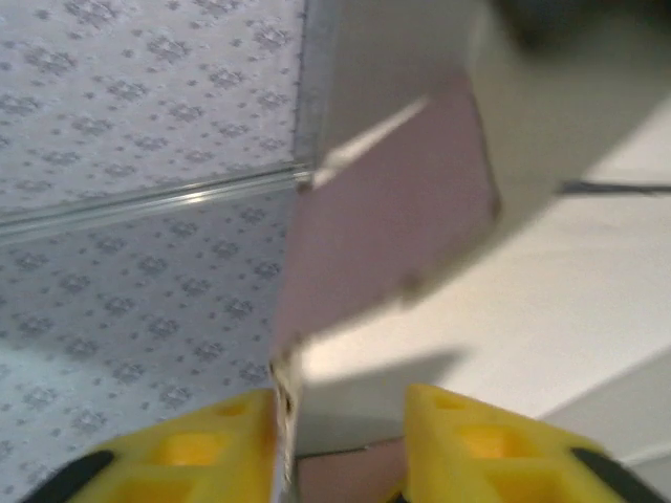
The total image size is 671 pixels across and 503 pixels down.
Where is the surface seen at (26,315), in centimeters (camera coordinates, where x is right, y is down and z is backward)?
(-51.6, 10.6, -67.4)

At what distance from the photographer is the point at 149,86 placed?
21.33 inches

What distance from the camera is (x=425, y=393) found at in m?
0.085

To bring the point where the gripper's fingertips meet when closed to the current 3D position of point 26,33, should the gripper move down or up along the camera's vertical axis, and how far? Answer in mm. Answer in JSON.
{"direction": "up", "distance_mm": 269}

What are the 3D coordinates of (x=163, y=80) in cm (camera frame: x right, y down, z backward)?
(-23.1, -22.8, -53.9)

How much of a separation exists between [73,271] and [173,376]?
0.851 ft

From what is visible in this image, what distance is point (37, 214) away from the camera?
0.706 meters

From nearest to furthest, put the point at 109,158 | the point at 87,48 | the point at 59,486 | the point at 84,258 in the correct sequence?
the point at 59,486 → the point at 87,48 → the point at 109,158 → the point at 84,258

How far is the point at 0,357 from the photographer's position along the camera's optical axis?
64.6 centimetres

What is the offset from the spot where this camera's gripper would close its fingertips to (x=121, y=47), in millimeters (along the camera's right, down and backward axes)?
(-255, -276, -384)

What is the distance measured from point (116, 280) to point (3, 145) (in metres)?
0.262

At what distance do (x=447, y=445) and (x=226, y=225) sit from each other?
2.479 feet

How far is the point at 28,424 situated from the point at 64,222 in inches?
13.15

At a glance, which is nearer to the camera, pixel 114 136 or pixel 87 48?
pixel 87 48

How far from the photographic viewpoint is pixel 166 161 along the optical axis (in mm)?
697

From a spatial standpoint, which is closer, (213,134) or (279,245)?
(213,134)

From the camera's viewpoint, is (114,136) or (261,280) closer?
(114,136)

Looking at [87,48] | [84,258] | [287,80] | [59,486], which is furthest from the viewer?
[84,258]

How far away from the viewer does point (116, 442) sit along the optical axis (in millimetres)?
68

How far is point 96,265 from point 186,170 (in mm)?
230

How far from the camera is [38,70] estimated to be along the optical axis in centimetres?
47.5

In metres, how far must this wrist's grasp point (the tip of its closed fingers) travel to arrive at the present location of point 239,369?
0.639

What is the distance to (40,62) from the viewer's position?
46.7 cm

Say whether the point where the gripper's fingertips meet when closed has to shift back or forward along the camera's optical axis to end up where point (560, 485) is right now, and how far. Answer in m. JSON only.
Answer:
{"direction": "back", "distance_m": 0.036}

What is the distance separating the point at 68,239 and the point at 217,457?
31.89 inches

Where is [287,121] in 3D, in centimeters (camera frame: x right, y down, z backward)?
(-8.3, -22.2, -69.2)

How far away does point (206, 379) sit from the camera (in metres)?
0.675
